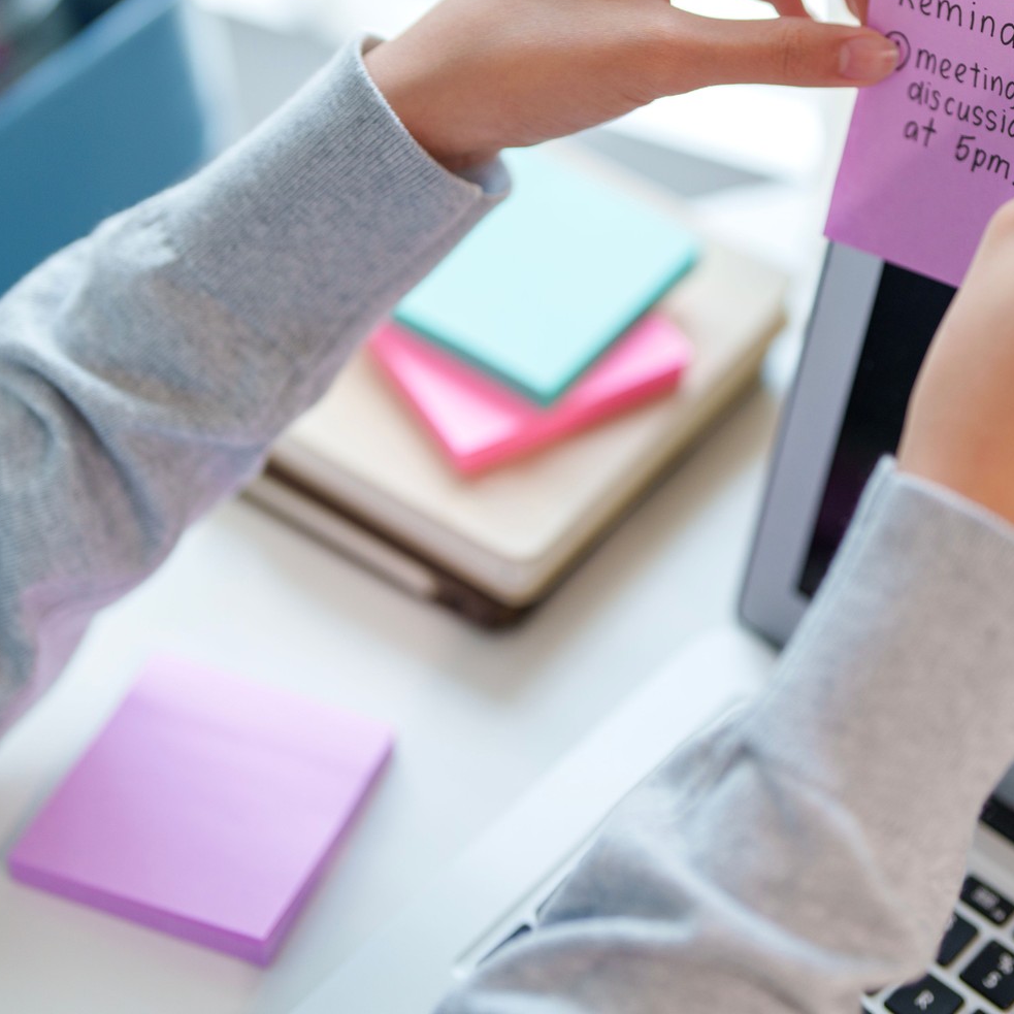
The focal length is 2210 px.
A string stretched from the beige notebook at (530, 498) to the handwritten note at (959, 113) would measure 21.4 centimeters.
The depth at the handwritten note at (959, 113) is 49.1 centimeters.
For the spot at pixel (967, 567) versus the spot at pixel (271, 782), the deeper object is the spot at pixel (271, 782).
Straight-line distance, the spot at pixel (742, 457) to the purple sticky note at (205, 809): 20.9 centimeters.
